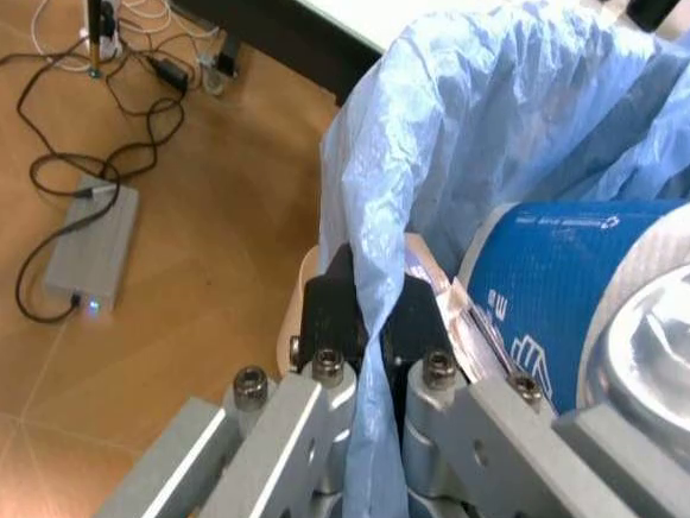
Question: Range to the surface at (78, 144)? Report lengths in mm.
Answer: 995 millimetres

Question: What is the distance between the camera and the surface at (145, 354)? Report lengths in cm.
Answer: 83.5 centimetres

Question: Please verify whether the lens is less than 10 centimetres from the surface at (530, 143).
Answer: no

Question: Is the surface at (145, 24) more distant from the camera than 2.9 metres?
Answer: no

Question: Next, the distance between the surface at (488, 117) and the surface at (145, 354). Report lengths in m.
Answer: 0.869 metres

